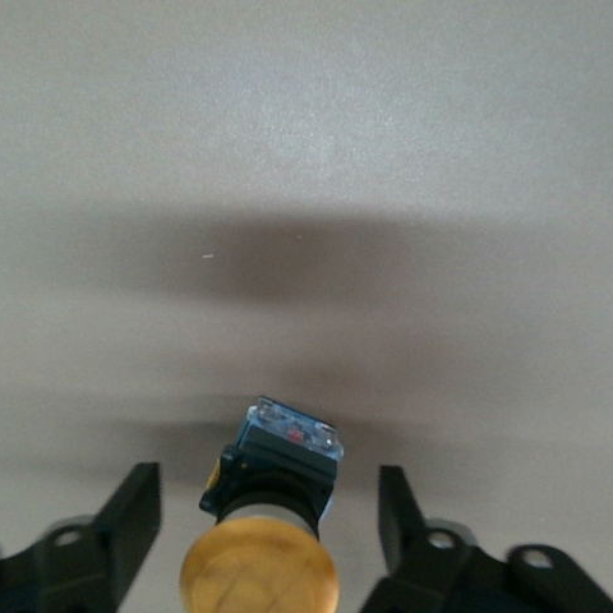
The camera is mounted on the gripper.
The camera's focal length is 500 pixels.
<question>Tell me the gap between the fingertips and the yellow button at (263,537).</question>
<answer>About 5.3cm straight-line.</answer>
